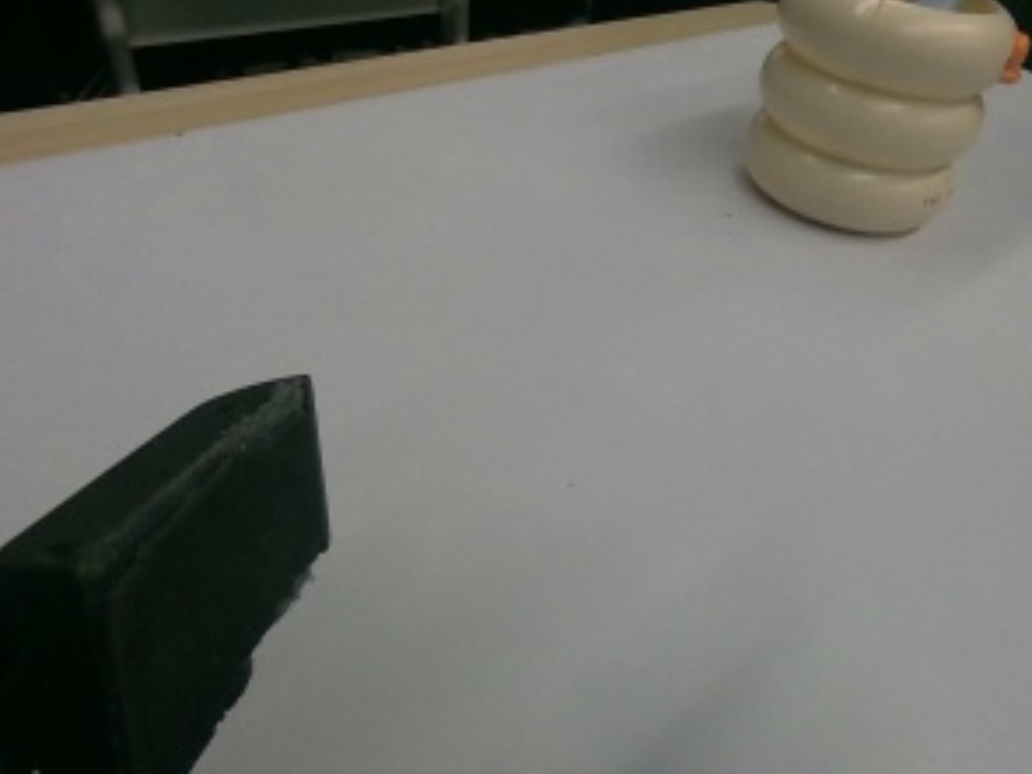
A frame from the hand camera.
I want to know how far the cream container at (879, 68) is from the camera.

Roughly 30.5 centimetres.

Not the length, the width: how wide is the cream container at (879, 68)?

Roughly 9.7 centimetres.

